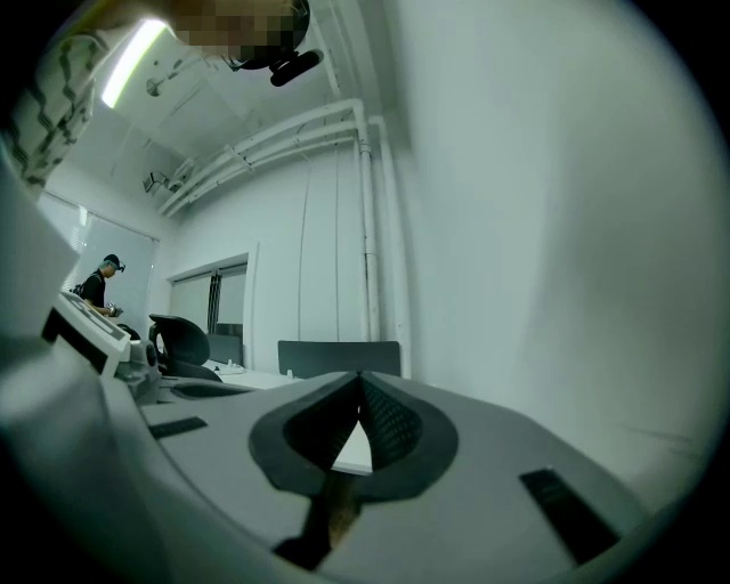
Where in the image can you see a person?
(99, 280)

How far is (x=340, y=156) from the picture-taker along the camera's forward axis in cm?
140.1

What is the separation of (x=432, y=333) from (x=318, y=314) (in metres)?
0.76

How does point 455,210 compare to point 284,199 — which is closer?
point 455,210

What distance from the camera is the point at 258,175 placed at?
63.65 inches

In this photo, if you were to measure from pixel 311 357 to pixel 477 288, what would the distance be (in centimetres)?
95.3

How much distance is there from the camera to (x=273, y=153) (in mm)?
1370

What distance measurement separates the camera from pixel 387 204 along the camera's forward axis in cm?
115.5

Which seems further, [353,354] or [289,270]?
[289,270]

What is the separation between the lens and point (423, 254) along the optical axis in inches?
43.19

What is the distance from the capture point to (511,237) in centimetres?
33.4

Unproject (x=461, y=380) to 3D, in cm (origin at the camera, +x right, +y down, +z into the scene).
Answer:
(46.9, 44.3, 71.5)

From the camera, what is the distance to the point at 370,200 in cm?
119.3

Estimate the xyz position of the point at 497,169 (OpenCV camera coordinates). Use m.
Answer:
(0.337, -0.303, 0.319)

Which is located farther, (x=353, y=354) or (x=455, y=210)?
(x=353, y=354)

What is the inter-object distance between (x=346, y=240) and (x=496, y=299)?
102.1cm

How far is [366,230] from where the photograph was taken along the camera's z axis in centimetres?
114.5

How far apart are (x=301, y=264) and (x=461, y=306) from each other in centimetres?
110.4
